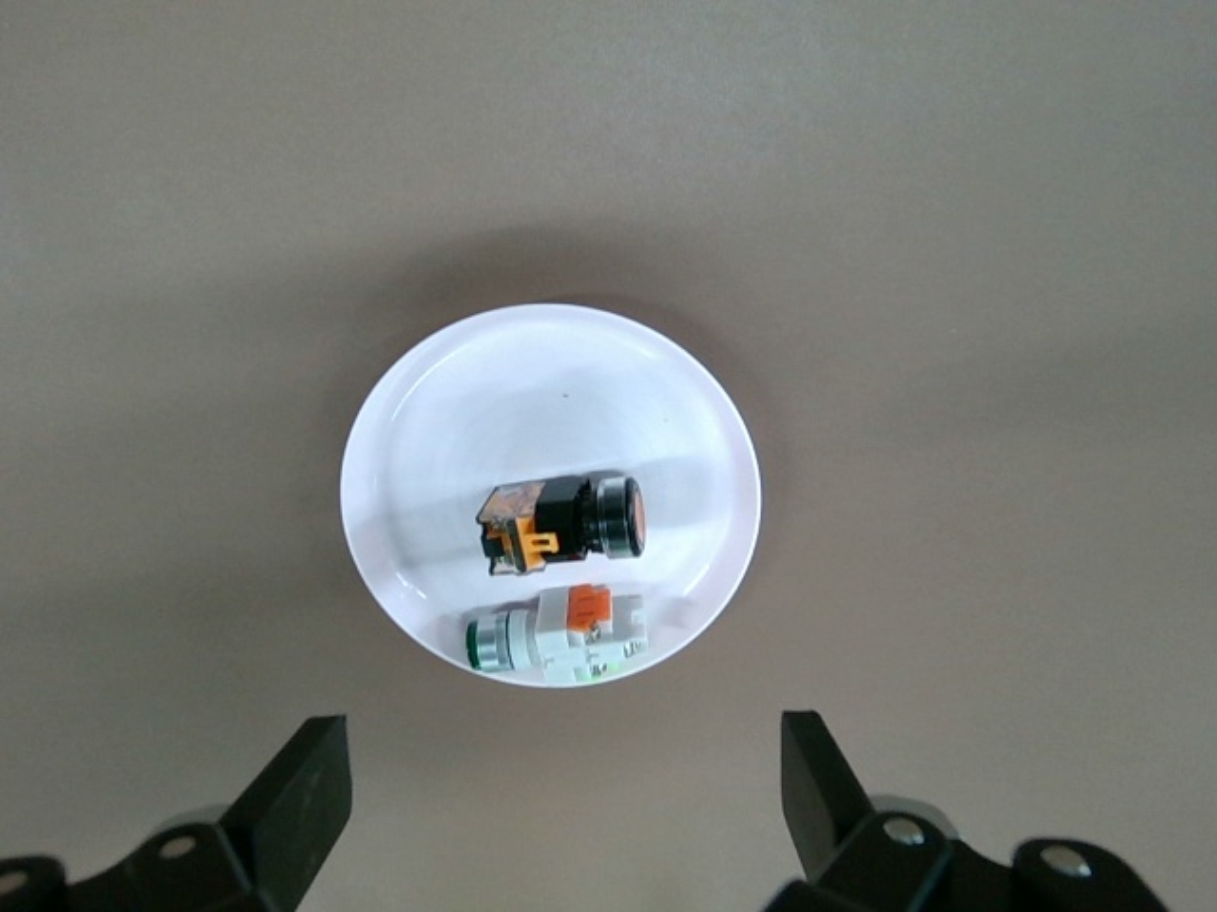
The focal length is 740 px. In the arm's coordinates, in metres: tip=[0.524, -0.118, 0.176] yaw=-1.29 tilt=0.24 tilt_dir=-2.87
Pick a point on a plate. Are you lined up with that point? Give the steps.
Plate: pixel (529, 390)
Spot straight below the gripper: (584, 452)
Error right in the image ≈ -0.024 m
Error up in the image ≈ 0.030 m
Image right, in the arm's axes = (cos(yaw), sin(yaw)) = (cos(-1.29), sin(-1.29)) = (0.277, -0.961)
Image up, in the arm's axes = (-sin(yaw), cos(yaw)) = (0.961, 0.277)
Move = error right * image right + error up * image up = -0.024 * (0.277, -0.961) + 0.030 * (0.961, 0.277) = (0.022, 0.031) m
Target = tip + move = (0.524, -0.118) + (0.022, 0.031) = (0.546, -0.087) m
Length of the move = sqrt(0.022^2 + 0.031^2) = 0.038 m
Lined up (within 0.02 m)? 0.038 >= 0.02, so no
